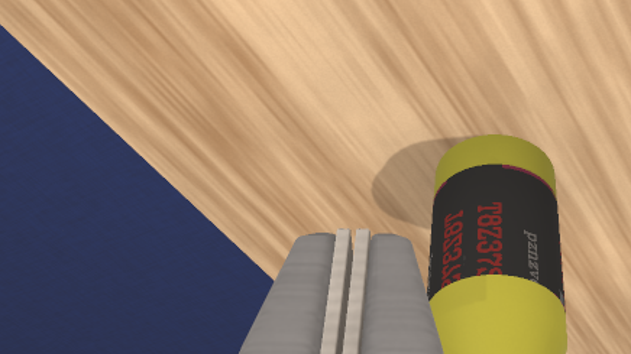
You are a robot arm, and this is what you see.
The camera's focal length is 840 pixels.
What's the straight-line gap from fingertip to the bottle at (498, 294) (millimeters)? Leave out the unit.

154

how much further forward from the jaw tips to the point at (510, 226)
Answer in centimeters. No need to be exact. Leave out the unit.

12

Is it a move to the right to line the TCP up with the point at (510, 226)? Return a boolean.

true

